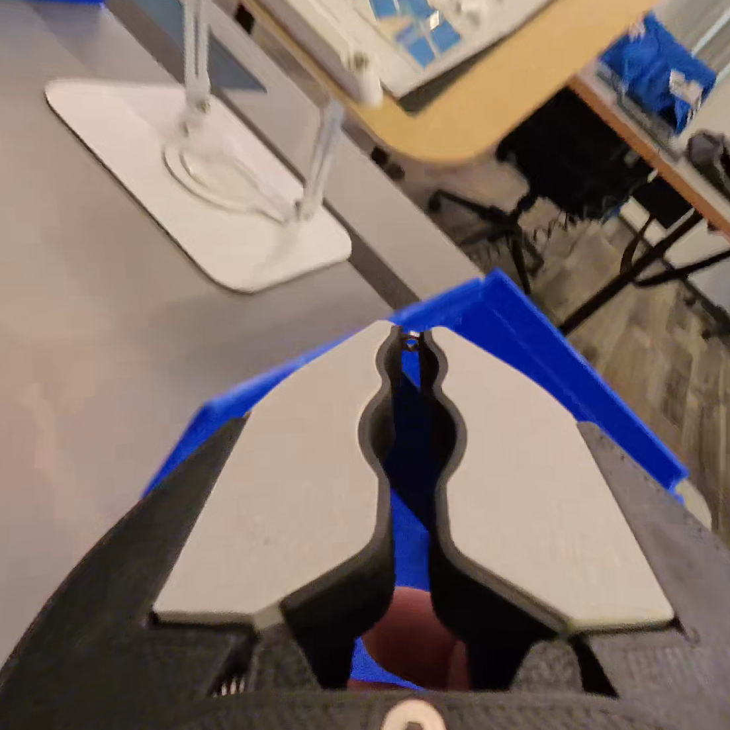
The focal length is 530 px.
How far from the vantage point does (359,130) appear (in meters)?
2.524

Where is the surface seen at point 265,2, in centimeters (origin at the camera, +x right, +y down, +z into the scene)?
(-5.7, -21.9, 32.8)

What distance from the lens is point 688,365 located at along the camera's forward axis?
3.063 metres

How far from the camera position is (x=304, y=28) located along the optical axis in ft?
1.018

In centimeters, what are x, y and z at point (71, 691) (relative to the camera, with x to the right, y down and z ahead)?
(-3.1, 3.5, 6.0)

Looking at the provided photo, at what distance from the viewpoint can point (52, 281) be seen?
1.088 feet

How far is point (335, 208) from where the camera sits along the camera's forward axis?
54.4 centimetres

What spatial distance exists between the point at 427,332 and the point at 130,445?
22.4cm

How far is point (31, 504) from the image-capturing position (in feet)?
0.841

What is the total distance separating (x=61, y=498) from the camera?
10.37 inches

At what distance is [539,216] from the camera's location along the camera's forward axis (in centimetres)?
316.9

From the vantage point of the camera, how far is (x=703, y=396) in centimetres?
287.3

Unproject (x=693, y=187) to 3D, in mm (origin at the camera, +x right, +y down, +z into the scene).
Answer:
(876, -471, 1323)
